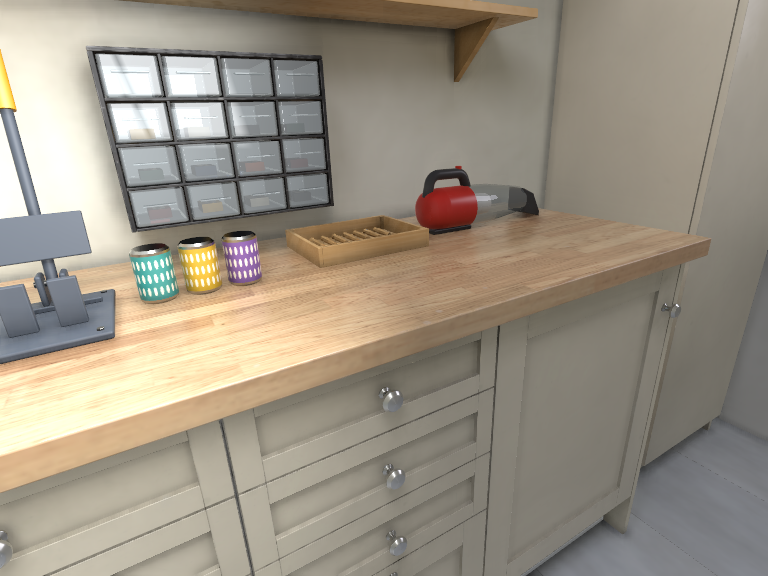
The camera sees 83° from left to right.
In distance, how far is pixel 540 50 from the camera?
52.54 inches

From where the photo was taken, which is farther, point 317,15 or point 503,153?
point 503,153

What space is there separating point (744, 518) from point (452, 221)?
51.33 inches

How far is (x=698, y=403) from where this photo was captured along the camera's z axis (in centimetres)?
149.8

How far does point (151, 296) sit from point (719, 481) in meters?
1.80

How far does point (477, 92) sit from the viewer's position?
4.140ft

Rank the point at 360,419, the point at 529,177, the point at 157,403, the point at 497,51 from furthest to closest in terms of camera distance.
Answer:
the point at 529,177
the point at 497,51
the point at 360,419
the point at 157,403

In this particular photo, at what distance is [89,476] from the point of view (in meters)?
0.47

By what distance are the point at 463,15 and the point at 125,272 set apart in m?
0.95

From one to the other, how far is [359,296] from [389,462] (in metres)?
0.27

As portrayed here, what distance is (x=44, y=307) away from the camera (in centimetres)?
64.4

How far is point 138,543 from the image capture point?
0.51 m

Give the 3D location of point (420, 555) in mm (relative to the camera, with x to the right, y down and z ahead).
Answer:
(68, 496, 799)

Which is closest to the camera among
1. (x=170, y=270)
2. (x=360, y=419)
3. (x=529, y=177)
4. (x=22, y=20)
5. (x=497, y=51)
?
(x=360, y=419)

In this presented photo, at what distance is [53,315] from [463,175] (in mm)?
863

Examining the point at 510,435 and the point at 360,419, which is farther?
the point at 510,435

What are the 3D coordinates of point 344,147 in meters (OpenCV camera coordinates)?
(-0.101, -0.360, 1.105)

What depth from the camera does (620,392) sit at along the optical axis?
3.374 feet

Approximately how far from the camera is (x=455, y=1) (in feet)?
3.11

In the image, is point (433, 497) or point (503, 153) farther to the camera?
point (503, 153)

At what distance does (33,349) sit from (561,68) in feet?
4.98

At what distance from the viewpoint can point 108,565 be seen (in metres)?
0.50

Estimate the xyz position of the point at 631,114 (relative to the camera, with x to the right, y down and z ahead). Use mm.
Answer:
(699, -490, 1217)
